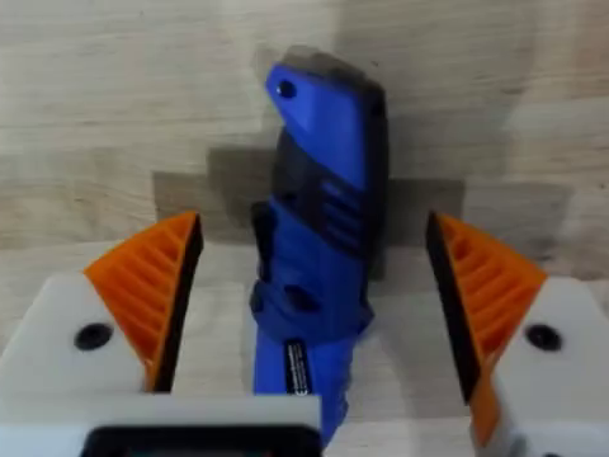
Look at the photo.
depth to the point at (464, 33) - 19 cm
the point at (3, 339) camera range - 26 cm
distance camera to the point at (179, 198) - 22 cm
